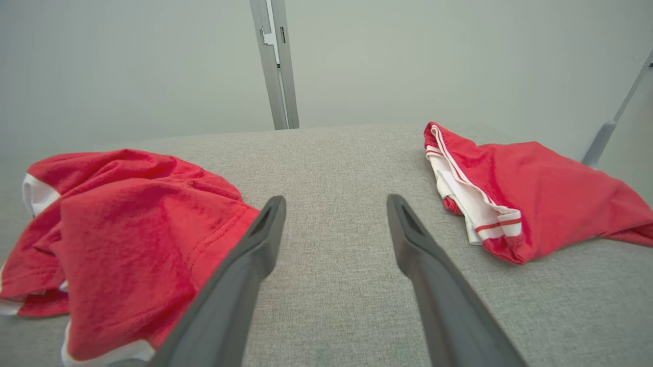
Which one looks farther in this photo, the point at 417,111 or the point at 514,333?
the point at 417,111

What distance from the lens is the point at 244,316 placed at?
0.07m

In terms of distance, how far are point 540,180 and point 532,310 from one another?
13.6 centimetres

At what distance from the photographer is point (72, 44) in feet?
2.01

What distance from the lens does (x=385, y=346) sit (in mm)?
159

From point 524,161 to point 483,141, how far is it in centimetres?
11.8

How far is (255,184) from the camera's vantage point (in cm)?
29.4

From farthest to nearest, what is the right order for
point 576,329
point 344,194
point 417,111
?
point 417,111 > point 344,194 > point 576,329

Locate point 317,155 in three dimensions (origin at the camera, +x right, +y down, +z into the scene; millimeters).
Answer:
(-10, -36, 348)

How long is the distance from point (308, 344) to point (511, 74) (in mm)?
837

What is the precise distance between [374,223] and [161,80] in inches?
28.53

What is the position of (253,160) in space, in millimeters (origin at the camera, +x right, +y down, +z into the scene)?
(-97, -29, 342)

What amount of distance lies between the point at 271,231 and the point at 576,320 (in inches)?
8.78

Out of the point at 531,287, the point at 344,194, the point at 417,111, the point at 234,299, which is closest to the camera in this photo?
the point at 234,299

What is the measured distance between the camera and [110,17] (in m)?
0.58

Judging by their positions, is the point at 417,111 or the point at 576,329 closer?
the point at 576,329

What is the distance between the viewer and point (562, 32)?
611mm

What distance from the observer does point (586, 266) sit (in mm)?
196

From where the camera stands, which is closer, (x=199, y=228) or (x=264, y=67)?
(x=199, y=228)

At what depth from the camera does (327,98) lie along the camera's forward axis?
2.361ft

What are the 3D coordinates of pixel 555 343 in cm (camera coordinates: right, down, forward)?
(15.0, 10.5, 15.5)

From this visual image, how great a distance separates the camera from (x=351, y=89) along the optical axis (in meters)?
0.70

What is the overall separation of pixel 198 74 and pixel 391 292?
72.1cm
